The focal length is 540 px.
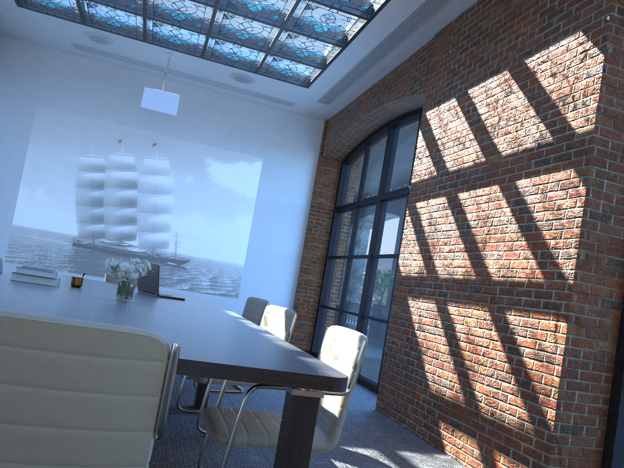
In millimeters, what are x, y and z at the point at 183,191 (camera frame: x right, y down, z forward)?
(-2041, -1017, 8593)

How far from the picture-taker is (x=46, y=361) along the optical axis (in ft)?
4.30

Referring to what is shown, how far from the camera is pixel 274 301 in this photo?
9.02 m

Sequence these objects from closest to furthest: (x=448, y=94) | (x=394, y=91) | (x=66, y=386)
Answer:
(x=66, y=386) → (x=448, y=94) → (x=394, y=91)

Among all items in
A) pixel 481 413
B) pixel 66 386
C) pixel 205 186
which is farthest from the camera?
pixel 205 186

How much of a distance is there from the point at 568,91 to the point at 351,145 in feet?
17.2

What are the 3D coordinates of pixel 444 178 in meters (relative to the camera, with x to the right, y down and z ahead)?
(1.23, -0.71, 5.02)

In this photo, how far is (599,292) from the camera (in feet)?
11.0

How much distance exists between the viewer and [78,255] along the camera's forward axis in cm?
813

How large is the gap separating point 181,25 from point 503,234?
15.7 ft

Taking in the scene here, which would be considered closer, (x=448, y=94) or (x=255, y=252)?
(x=448, y=94)

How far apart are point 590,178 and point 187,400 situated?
348 centimetres

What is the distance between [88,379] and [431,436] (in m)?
3.68

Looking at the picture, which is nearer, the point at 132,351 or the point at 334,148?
the point at 132,351

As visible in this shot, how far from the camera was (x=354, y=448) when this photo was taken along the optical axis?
157 inches

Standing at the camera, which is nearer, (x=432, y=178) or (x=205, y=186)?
(x=432, y=178)

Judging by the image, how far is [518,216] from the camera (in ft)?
12.8

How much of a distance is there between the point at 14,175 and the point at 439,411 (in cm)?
686

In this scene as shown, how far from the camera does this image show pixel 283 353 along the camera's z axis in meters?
2.27

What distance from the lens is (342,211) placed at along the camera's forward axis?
907cm

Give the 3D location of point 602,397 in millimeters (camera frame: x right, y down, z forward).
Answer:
(1802, 878, 3350)

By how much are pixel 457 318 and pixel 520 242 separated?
0.88m

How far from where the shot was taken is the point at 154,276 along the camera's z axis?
4706 mm
